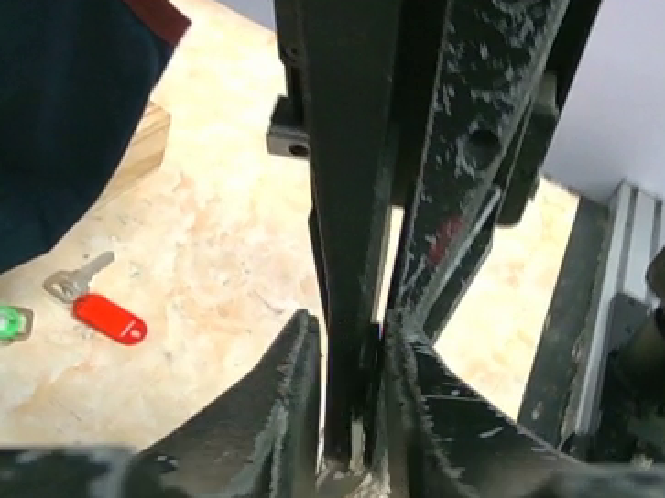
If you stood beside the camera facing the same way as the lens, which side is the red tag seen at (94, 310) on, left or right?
left
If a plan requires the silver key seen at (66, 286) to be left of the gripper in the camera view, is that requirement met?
yes
